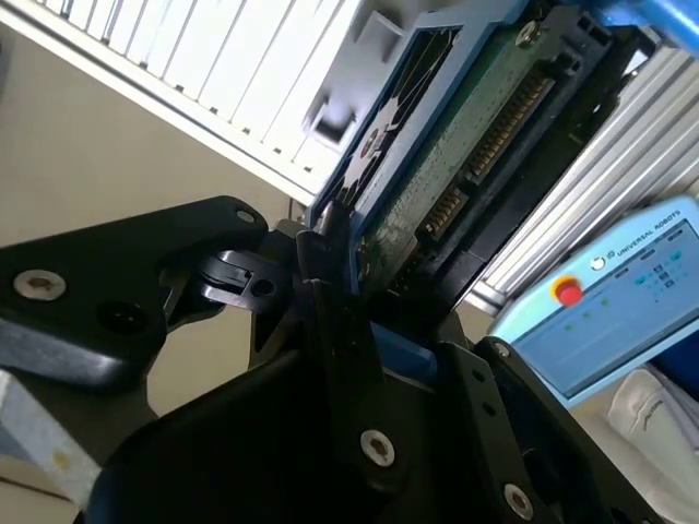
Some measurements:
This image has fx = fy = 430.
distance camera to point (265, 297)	4.4in
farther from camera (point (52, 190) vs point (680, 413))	point (52, 190)
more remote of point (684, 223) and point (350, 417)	point (684, 223)
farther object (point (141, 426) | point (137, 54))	point (137, 54)
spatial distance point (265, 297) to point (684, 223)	22.8in
